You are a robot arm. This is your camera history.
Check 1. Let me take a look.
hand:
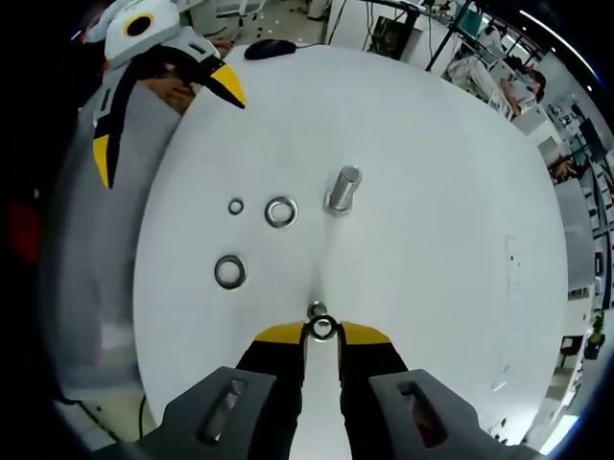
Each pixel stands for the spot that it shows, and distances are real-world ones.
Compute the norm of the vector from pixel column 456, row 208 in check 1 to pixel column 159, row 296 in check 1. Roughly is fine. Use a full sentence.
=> The distance of pixel column 456, row 208 in check 1 from pixel column 159, row 296 in check 1 is about 0.40 metres.
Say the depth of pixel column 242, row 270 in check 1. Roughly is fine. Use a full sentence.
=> Seen from the camera, pixel column 242, row 270 in check 1 lies at a depth of 0.20 metres.
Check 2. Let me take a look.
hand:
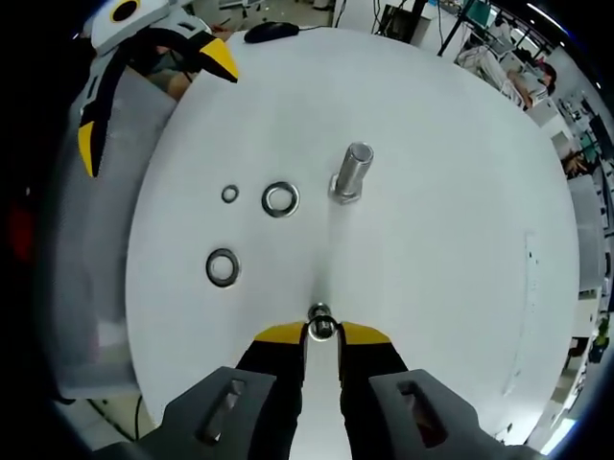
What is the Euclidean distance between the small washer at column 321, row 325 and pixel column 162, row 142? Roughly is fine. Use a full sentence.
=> The distance from the small washer at column 321, row 325 to pixel column 162, row 142 is 0.29 metres.
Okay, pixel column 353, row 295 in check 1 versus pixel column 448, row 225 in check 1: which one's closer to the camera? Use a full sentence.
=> When pixel column 353, row 295 in check 1 and pixel column 448, row 225 in check 1 are compared by distance to the camera, the closer is pixel column 353, row 295 in check 1.
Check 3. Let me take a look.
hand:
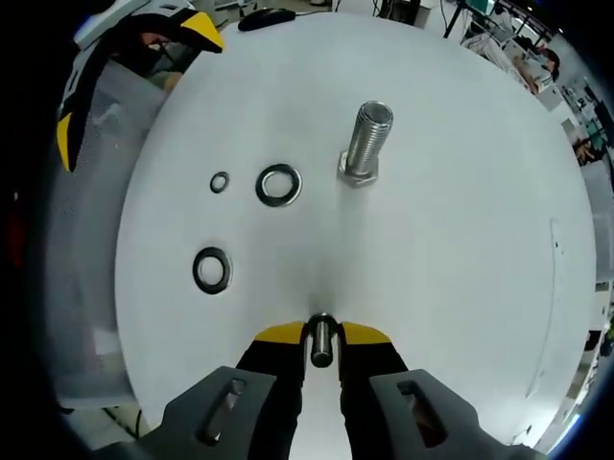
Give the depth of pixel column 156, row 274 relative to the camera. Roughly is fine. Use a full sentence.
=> Pixel column 156, row 274 lies at roughly 0.14 metres from the camera.
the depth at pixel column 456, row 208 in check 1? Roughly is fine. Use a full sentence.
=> Seen from the camera, pixel column 456, row 208 in check 1 lies at a depth of 0.24 metres.
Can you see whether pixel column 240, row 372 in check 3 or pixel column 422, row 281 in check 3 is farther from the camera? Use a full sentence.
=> Between pixel column 422, row 281 in check 3 and pixel column 240, row 372 in check 3, the one that lies farther from the camera is pixel column 422, row 281 in check 3.
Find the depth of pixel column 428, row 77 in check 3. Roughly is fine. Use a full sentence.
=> Measured from the camera, pixel column 428, row 77 in check 3 is 0.18 metres away.
